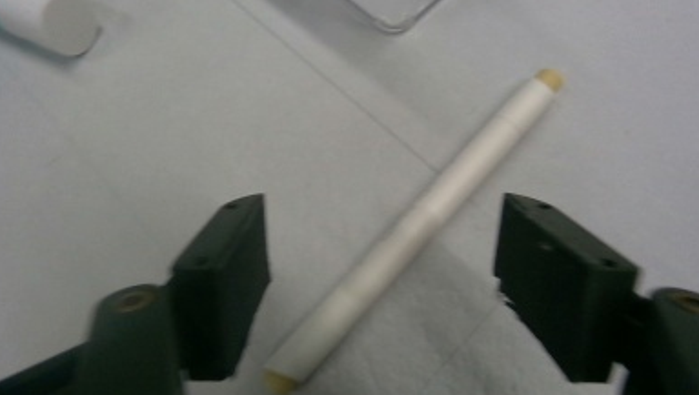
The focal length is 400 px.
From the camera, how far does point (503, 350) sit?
0.131 metres

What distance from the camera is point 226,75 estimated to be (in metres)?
0.165

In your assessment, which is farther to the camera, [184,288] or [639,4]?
[639,4]

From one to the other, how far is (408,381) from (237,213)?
8.4cm

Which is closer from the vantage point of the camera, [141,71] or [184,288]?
[184,288]

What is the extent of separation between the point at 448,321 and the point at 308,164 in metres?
0.076

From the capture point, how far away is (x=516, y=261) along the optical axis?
8.9 centimetres

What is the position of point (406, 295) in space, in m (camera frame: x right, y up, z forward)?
(0.020, -0.034, 0.137)

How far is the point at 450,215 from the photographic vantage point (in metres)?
0.143

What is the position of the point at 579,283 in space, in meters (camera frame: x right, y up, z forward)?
(0.040, -0.015, 0.068)

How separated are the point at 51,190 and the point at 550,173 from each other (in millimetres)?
193

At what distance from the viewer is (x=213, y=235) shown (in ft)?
0.252

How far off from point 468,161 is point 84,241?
149 mm

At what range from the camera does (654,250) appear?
13.6 centimetres

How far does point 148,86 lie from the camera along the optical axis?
166 millimetres

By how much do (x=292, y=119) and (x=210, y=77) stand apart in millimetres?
41

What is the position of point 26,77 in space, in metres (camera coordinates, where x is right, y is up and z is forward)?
(-0.141, 0.052, 0.171)

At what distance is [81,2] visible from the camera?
0.161 meters

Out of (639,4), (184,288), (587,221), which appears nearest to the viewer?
(184,288)

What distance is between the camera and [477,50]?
16.1cm

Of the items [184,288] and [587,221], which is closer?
[184,288]

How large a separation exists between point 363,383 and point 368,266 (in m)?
0.038

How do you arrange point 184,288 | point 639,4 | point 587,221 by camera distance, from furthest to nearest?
point 639,4 > point 587,221 > point 184,288
